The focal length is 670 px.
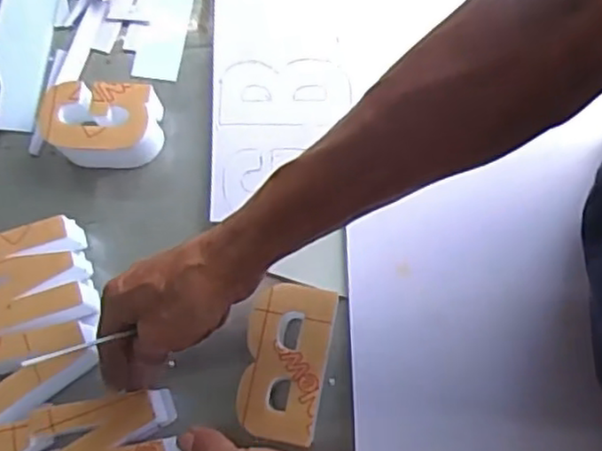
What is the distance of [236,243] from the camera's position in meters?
0.404

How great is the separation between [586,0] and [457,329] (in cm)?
28.4

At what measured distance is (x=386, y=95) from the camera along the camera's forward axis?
0.356 metres

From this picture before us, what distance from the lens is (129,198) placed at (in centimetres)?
56.1

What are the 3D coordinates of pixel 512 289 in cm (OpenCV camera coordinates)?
(16.6, 5.0, 51.8)

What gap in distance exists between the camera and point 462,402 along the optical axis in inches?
19.77

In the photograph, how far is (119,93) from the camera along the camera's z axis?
53.9cm

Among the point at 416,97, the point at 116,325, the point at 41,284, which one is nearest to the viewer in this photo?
the point at 416,97

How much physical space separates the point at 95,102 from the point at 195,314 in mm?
216

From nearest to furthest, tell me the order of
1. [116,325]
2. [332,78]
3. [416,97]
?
[416,97] < [116,325] < [332,78]

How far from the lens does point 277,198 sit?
0.391m

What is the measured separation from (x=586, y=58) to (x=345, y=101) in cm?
26.2

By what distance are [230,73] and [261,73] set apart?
1.03 inches

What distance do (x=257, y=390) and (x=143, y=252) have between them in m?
0.173

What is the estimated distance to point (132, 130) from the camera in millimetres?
533

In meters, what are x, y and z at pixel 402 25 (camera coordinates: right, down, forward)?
(0.090, -0.176, 0.588)

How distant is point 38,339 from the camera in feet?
1.608

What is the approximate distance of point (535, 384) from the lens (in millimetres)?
502

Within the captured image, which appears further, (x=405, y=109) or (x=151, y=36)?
(x=151, y=36)

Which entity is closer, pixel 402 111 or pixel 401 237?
pixel 402 111

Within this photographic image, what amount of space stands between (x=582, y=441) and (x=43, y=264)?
419 millimetres

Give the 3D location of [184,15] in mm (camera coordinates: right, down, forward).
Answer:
(-101, -183, 594)

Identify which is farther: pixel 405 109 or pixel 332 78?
pixel 332 78
